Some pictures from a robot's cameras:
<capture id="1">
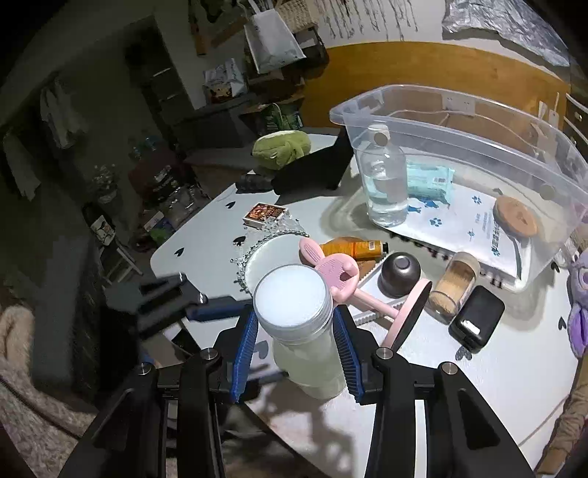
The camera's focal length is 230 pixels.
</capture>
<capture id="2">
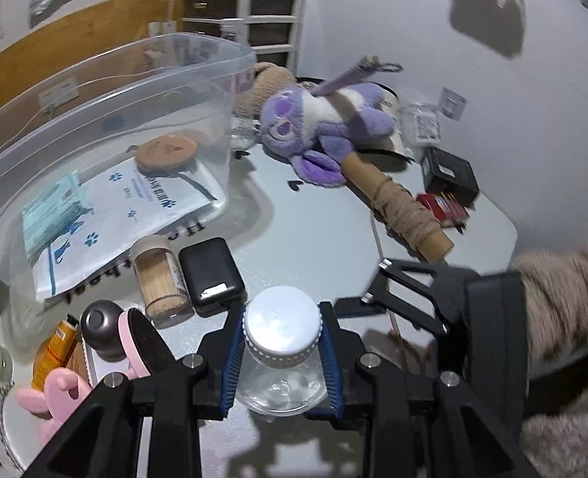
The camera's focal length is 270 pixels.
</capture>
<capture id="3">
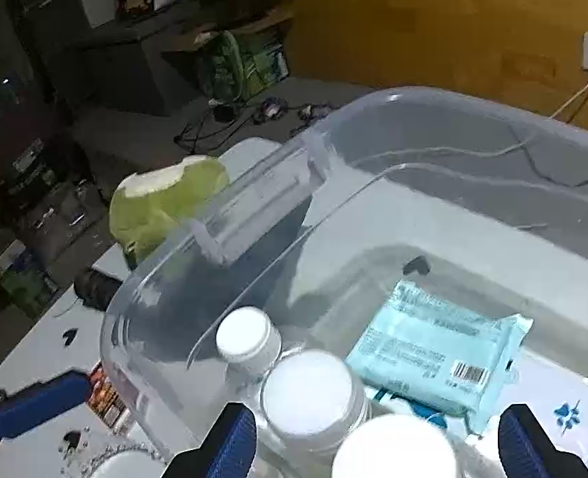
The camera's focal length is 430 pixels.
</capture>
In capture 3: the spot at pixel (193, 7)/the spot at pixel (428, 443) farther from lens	The spot at pixel (193, 7).
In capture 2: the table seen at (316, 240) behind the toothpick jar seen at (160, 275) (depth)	4 inches.
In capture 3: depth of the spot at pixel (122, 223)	19 inches.
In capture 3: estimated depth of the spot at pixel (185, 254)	9 inches.
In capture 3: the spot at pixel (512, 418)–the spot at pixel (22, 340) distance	26 inches.
